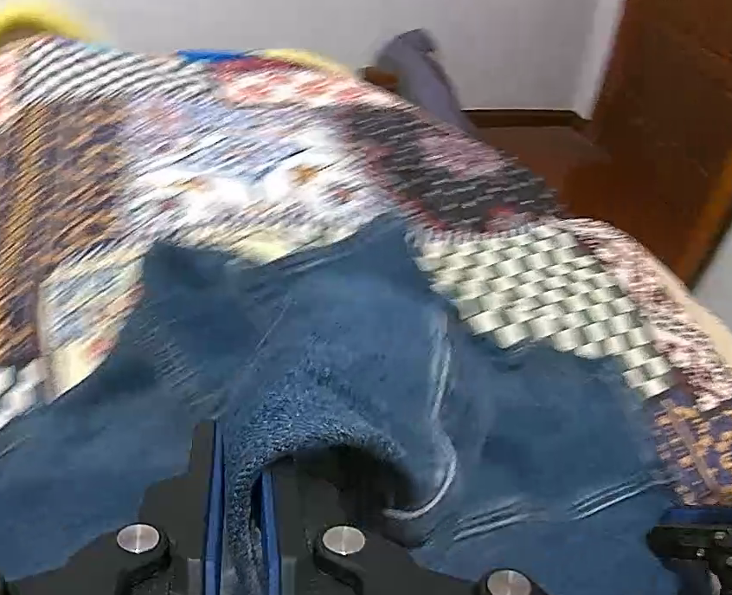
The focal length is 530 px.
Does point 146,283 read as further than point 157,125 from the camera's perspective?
No

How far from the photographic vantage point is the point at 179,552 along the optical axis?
0.071m

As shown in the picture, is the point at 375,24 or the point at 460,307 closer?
the point at 460,307

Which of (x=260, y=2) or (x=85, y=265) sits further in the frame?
(x=260, y=2)

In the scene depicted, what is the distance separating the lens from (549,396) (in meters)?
0.337

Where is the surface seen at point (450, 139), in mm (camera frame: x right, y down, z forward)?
(102, -179, 590)

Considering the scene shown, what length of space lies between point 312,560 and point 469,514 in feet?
0.633

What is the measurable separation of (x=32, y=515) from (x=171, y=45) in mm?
1374

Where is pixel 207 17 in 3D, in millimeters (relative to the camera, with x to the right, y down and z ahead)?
(-398, -772, 1271)

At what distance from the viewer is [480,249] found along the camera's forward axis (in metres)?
0.456

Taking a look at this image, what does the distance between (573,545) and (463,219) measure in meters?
0.306

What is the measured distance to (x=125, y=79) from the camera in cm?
53.6

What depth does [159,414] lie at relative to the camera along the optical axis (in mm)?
264

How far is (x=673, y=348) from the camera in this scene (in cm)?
39.6

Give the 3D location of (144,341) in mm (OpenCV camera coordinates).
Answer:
(-116, 24, 264)

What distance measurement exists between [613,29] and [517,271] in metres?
2.032

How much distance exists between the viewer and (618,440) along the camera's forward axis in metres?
0.316

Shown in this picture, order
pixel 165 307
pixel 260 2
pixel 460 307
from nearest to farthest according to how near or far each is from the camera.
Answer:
pixel 165 307, pixel 460 307, pixel 260 2

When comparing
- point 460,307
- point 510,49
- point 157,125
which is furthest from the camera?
point 510,49

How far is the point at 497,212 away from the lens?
1.628ft

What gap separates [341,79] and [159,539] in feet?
2.287

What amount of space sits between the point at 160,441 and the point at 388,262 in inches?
6.72

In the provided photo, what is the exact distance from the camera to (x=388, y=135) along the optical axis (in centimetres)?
55.6
